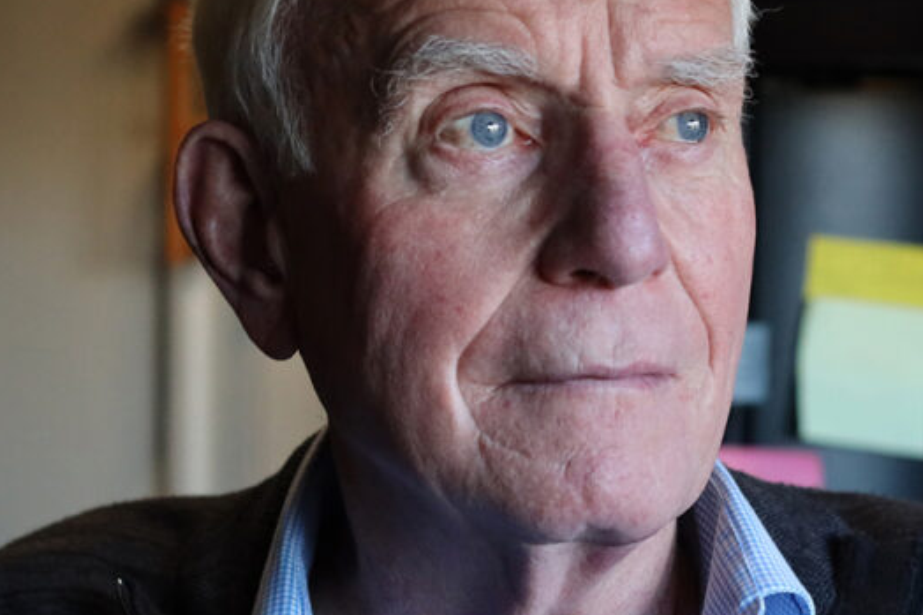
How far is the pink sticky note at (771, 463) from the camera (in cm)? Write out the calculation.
Opposite edges: (718, 454), (824, 471)
Real size ≈ 7.6 cm
Apparent size = √((824 - 718)² + (471 - 454)²) = 107 px
Focal length ≈ 2410 px
Distance from the camera = focal length × real size / apparent size = 2410 × 7.6 / 107 = 171.2 cm
